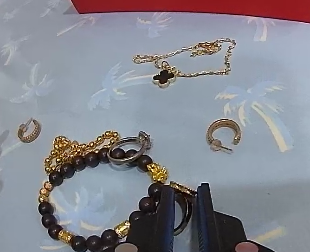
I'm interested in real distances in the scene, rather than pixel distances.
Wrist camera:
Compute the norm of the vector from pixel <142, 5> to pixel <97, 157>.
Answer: 159 mm.
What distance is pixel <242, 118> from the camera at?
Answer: 151 mm.
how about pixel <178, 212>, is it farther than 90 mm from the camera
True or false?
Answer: True.
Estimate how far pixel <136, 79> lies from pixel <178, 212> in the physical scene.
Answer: 100 mm.
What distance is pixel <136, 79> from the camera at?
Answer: 193 mm.
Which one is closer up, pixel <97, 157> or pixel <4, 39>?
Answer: Pixel <97, 157>.
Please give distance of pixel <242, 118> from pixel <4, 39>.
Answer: 304 mm.
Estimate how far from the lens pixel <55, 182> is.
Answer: 151 mm.
